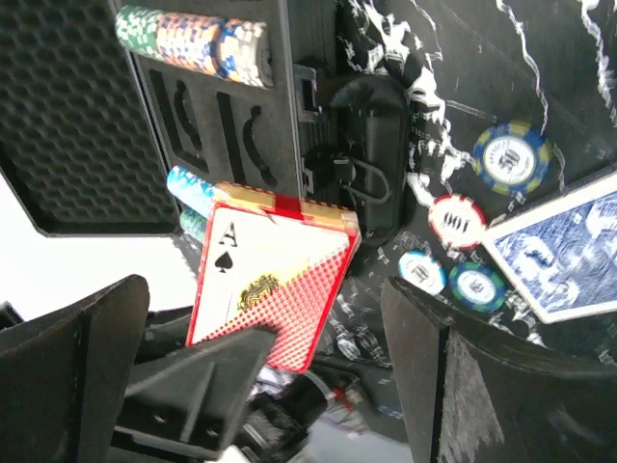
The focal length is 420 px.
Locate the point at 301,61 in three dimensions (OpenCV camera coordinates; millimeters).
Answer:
(-4, -89, 220)

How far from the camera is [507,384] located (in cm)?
6.9

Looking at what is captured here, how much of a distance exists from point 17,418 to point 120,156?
407 mm

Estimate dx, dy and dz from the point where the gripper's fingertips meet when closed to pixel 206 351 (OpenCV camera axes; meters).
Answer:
(-0.033, 0.039, 0.051)

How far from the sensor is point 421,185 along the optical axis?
26.6 cm

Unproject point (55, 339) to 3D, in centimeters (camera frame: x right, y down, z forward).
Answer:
(-5.4, 2.3, 8.6)

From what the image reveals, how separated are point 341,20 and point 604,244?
0.169 meters

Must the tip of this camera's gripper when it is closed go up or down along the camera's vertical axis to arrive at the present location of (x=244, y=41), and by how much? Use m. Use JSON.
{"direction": "up", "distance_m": 0.115}

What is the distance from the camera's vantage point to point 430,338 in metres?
0.102

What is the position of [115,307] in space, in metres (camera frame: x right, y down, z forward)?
(-0.056, 0.022, 0.118)

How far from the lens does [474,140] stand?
22.3 cm

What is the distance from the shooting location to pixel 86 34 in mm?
346

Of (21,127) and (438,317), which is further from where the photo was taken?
(21,127)

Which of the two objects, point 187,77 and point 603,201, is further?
point 187,77

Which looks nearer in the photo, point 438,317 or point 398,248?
point 438,317

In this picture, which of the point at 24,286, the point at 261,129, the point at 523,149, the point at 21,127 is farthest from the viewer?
the point at 24,286

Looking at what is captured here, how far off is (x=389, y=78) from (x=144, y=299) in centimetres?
16.8

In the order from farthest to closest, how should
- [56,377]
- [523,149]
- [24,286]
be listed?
1. [24,286]
2. [523,149]
3. [56,377]

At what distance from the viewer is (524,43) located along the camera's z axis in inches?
7.07

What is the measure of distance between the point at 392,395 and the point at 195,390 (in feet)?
1.178

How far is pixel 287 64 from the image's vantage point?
21.8cm

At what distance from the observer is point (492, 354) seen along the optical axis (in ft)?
0.258

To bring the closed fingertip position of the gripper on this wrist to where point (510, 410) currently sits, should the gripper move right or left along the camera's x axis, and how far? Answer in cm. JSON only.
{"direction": "right", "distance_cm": 4.9}

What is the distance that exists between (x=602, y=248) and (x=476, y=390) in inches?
6.19

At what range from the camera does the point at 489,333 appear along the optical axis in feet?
0.305

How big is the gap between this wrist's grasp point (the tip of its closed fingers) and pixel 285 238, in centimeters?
2.3

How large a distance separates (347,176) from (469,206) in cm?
7.4
